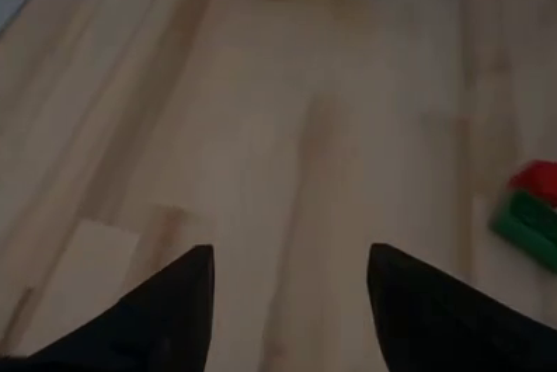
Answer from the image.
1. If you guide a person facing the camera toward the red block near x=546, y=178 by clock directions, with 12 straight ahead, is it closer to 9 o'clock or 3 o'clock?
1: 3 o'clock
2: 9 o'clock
2: 9 o'clock
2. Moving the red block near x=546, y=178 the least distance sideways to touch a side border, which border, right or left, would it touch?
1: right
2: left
1: right
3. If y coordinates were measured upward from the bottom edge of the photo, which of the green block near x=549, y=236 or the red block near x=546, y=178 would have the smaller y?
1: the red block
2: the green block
2: the green block
